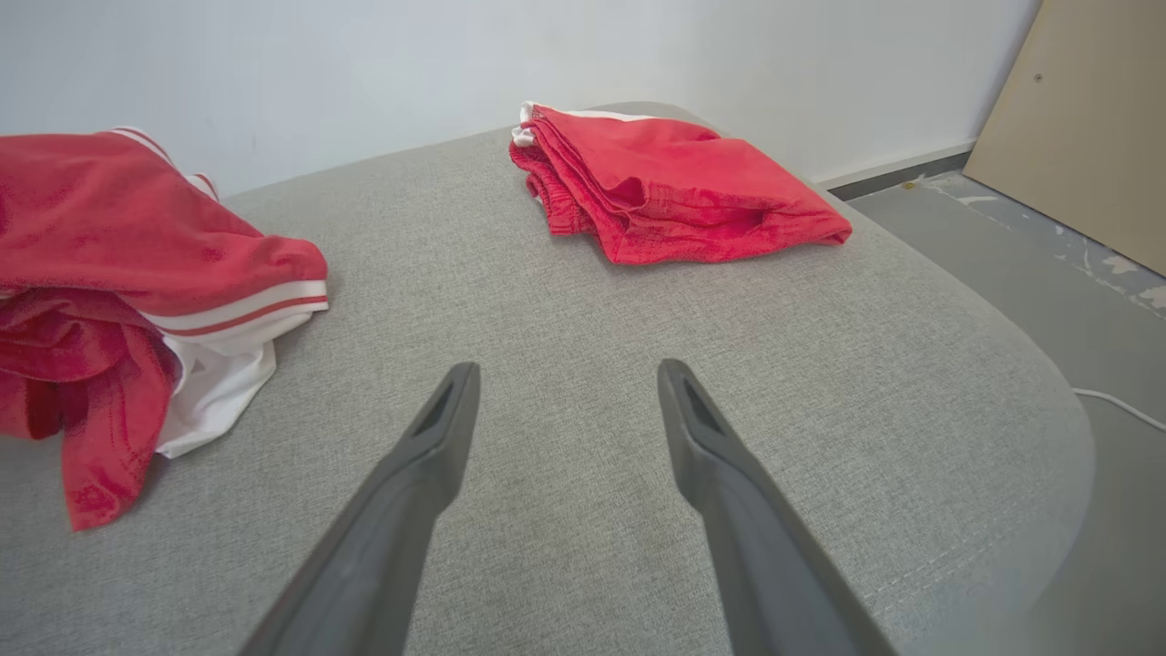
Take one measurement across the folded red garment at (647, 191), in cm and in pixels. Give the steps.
Physical size ≈ 19.3 cm
Endpoints: (527, 178), (837, 212)
Apparent size = √((837 − 527)² + (212 − 178)²) = 312 px
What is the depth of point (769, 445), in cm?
19.4
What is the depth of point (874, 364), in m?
0.22
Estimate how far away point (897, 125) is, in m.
0.79
